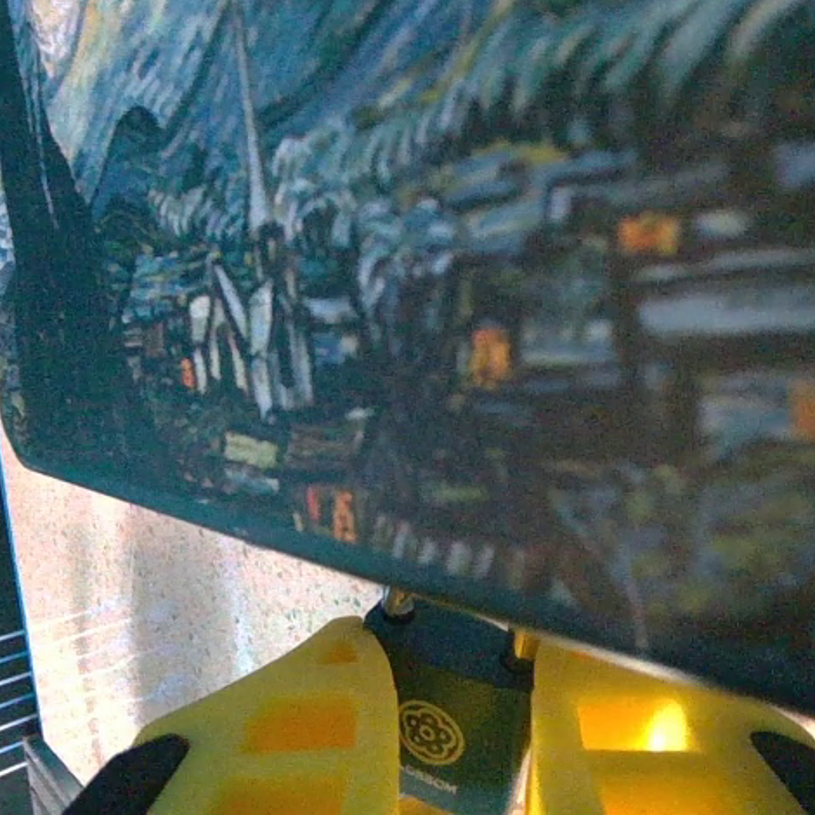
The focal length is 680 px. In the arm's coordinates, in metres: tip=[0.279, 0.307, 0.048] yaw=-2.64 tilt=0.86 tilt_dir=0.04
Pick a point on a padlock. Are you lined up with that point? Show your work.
Padlock: at (456, 703)
Going straight down, the gripper lands at: (465, 657)
Error right in the image ≈ 0.006 m
Error up in the image ≈ -0.002 m
Image right, in the arm's axes = (cos(yaw), sin(yaw)) = (cos(-2.64), sin(-2.64)) = (-0.877, -0.481)
Image up, in the arm's axes = (-sin(yaw), cos(yaw)) = (0.481, -0.877)
Move = error right · image right + error up · image up = 0.006 · (-0.877, -0.481) + (-0.002) · (0.481, -0.877) = (-0.006, -0.001) m
Goal = tip + move = (0.279, 0.307) + (-0.006, -0.001) = (0.273, 0.306) m
Distance to move = √((-0.006)² + (-0.001)²) = 0.006 m
Lined up (within 0.02 m)? 0.006 < 0.02, so yes
